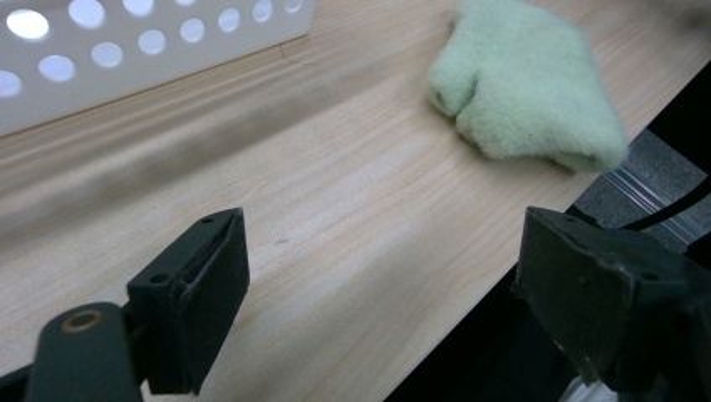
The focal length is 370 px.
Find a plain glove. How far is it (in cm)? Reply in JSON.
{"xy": [524, 86], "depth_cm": 14.9}
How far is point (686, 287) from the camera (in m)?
0.057
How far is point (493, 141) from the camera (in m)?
0.145
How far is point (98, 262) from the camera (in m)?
0.109
